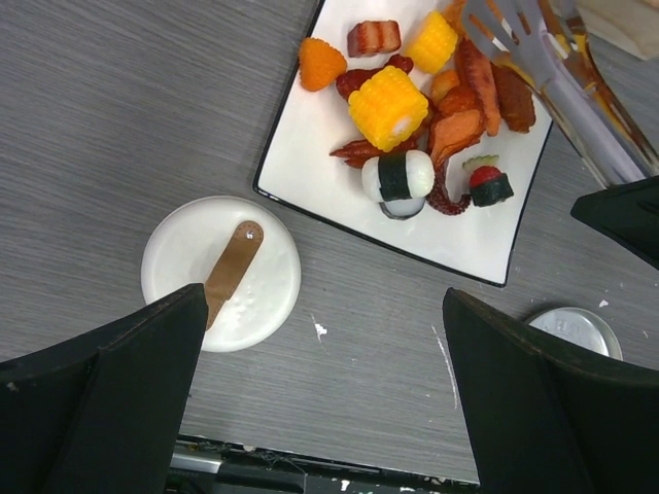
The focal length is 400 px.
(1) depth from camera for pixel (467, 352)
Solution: ~122 mm
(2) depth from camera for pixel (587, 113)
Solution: ~225 mm
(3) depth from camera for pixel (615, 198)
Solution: ~217 mm
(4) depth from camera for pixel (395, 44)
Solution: ~285 mm
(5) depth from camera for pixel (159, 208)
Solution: ~277 mm
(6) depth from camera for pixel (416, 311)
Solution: ~333 mm
